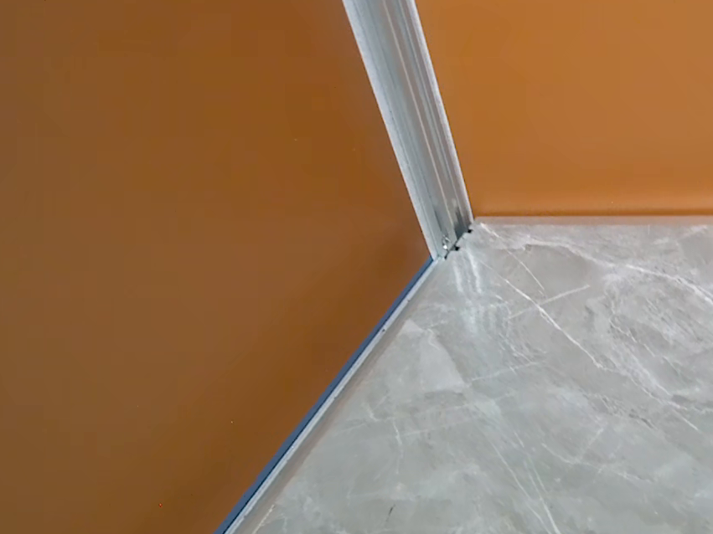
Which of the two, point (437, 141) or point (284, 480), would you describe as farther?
point (437, 141)

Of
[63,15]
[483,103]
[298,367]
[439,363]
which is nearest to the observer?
[63,15]

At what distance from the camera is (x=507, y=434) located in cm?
31.2

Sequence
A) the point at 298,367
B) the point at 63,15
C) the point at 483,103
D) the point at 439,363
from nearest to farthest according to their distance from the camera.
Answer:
the point at 63,15, the point at 439,363, the point at 298,367, the point at 483,103

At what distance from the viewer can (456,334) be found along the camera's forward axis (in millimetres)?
406

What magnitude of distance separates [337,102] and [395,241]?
0.397ft

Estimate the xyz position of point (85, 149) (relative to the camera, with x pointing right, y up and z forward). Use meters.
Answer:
(-0.130, 0.054, 0.338)

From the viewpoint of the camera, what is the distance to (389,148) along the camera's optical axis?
52.9 centimetres

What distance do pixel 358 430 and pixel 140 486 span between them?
0.389ft

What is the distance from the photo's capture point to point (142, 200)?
1.166 feet

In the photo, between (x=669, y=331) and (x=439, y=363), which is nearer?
(x=669, y=331)

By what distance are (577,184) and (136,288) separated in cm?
35.5

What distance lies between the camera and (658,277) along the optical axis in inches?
14.33

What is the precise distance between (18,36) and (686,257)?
40.1cm

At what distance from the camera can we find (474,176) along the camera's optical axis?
1.817ft

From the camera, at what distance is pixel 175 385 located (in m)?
0.358

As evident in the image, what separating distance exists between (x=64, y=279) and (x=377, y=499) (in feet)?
0.617

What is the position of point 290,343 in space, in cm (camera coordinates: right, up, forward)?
(-4.1, -5.1, 41.8)

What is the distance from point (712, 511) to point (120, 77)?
1.209 ft

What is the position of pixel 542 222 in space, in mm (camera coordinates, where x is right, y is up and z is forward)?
(167, 39, 487)

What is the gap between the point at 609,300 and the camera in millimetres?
366

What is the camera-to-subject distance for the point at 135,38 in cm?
36.3
